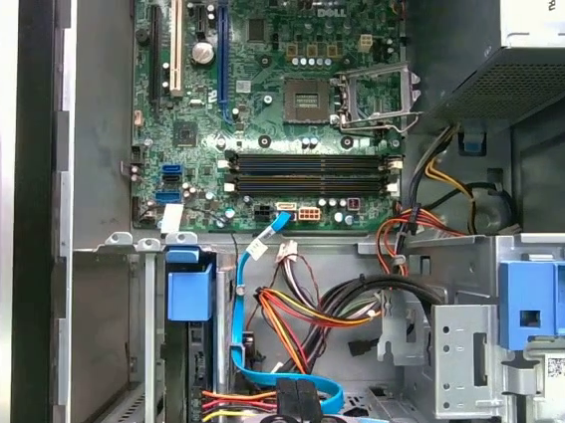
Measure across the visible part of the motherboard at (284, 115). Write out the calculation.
True size ≈ 24.2 cm
Endpoints: (133, 113), (406, 117)
Apparent size = √((406 - 133)² + (117 - 113)²) = 273 px
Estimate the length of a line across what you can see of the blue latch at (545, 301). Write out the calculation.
True size ≈ 3.7 cm
Endpoints: (545, 263), (545, 335)
Apparent size = 335 - 263 = 72 px
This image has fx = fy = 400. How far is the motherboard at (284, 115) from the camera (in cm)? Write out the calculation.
Depth = focal length · true size / apparent size = 400 · 24.2 / 273 = 35.5 cm
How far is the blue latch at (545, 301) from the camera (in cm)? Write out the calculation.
Depth = focal length · true size / apparent size = 400 · 3.7 / 72 = 20.6 cm
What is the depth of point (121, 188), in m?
0.335
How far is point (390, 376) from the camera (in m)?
0.367
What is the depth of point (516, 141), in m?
0.361
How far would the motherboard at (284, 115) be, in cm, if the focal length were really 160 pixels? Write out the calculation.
Depth = focal length · true size / apparent size = 160 · 24.2 / 273 = 14.2 cm
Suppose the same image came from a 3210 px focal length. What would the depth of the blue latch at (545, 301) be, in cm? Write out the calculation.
Depth = focal length · true size / apparent size = 3210 · 3.7 / 72 = 165.0 cm
